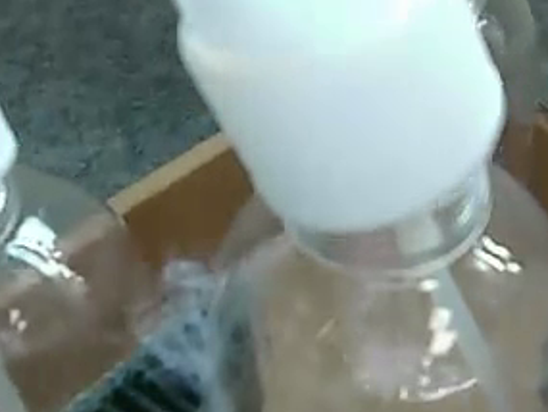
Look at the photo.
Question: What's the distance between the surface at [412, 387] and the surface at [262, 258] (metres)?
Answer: about 0.021 m

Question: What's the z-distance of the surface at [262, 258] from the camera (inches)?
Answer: about 3.7 in

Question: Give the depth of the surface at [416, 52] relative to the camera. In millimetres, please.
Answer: about 73 mm

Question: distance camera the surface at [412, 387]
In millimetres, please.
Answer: about 89 mm

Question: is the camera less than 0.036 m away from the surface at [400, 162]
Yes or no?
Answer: no

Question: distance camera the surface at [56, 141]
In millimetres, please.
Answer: about 275 mm

